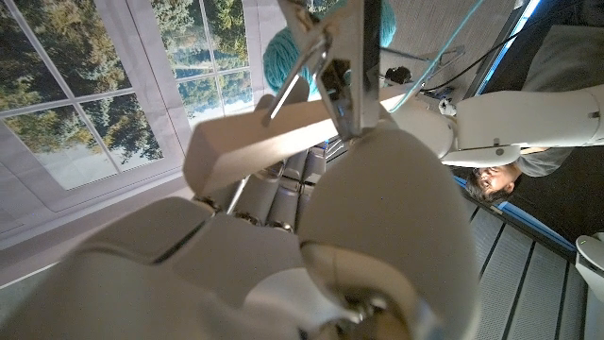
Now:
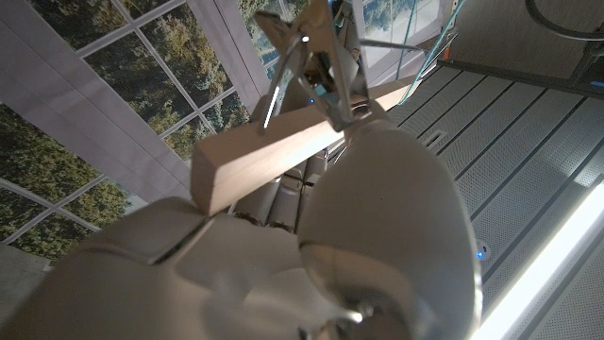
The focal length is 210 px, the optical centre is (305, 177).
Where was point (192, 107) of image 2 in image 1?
[66, 93]
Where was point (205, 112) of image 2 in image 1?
[84, 104]
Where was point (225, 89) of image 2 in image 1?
[120, 87]
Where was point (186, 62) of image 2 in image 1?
[69, 43]
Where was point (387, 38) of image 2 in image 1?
hidden
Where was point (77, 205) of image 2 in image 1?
out of view
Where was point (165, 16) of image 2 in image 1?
out of view
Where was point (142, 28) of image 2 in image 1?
out of view
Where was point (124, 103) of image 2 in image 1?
out of view
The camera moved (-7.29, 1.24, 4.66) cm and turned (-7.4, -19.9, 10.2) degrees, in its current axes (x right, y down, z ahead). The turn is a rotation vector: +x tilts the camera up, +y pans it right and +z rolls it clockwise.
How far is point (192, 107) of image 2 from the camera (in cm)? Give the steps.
In image 1: (66, 93)
Lens distortion: small, but non-square pixels can throw off triangulation
Depth by eye ≈ 56.0 cm
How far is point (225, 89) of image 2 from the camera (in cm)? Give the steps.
In image 1: (120, 87)
Lens distortion: small, but non-square pixels can throw off triangulation
Depth by eye ≈ 58.0 cm
